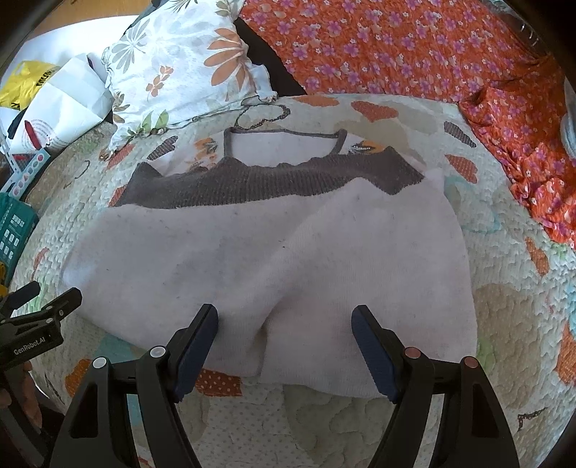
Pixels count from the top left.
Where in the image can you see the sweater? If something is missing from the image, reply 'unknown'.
(273, 252)
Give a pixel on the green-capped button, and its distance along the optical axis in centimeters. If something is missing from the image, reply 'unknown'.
unknown
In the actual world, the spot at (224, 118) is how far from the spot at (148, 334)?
I'd say 38.7 centimetres.
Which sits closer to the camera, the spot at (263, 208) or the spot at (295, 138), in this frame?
The spot at (263, 208) is nearer.
